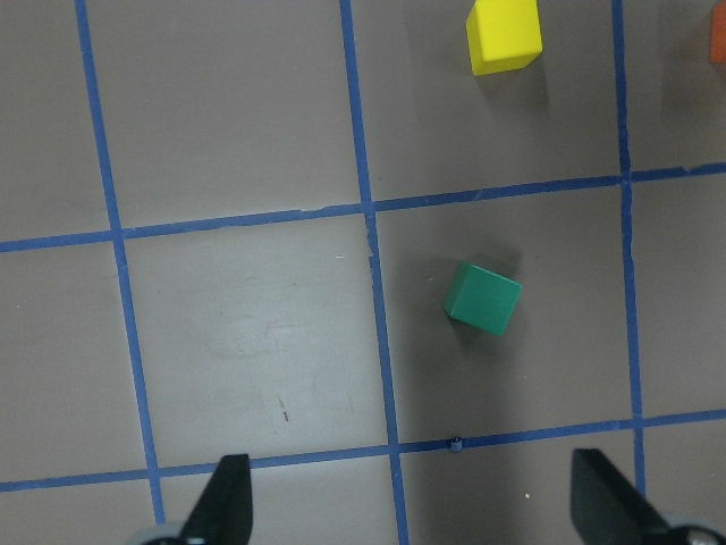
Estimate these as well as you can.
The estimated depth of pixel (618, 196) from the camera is 49.0 cm.
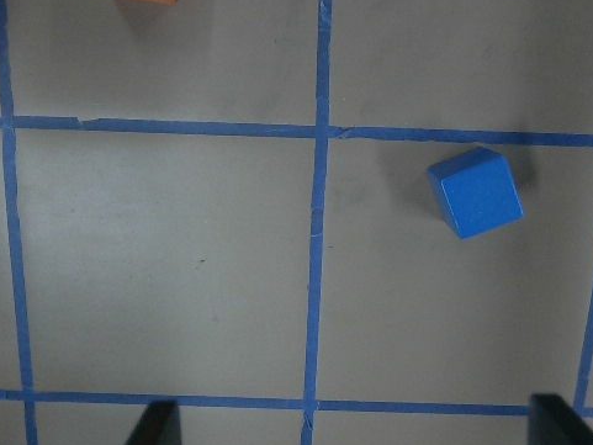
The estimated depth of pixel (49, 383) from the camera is 50.6 cm.
